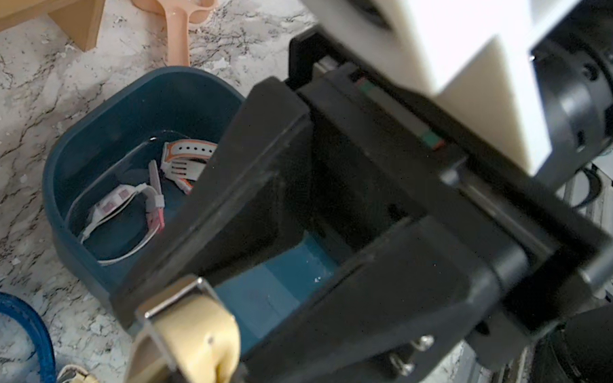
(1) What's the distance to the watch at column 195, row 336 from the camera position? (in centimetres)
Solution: 9.3cm
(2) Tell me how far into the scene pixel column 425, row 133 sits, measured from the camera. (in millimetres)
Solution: 125mm
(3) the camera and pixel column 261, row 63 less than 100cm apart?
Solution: yes
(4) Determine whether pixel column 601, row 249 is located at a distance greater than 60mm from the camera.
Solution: yes
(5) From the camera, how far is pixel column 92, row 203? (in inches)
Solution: 11.6in
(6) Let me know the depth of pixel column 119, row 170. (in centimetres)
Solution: 31.5cm
